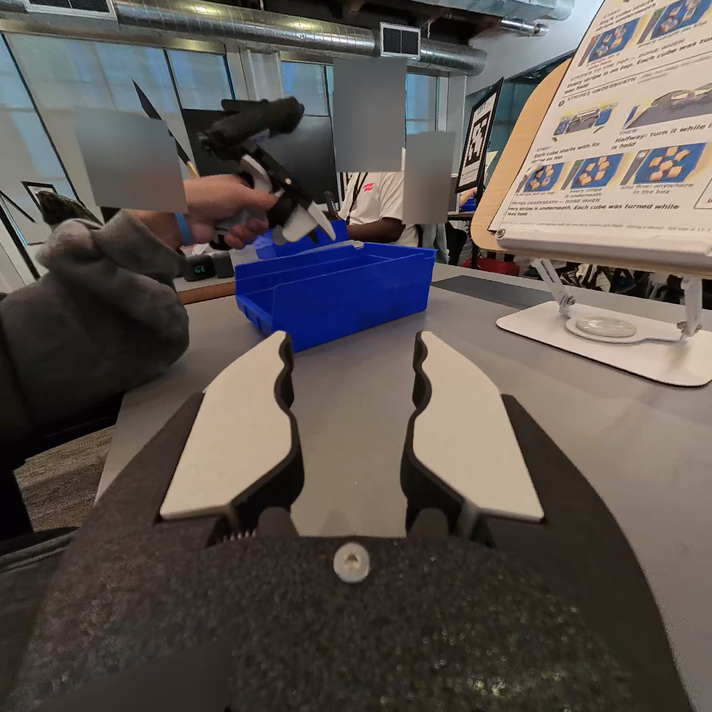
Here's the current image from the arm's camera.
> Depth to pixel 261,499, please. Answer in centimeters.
approximately 6.6 centimeters
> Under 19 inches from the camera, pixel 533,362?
yes
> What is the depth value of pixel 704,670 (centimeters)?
approximately 12.4 centimeters
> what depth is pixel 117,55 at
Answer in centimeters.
approximately 357.9 centimeters
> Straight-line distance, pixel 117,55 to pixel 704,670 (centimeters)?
approximately 590.6 centimeters
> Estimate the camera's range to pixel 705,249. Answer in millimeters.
approximately 223 millimeters
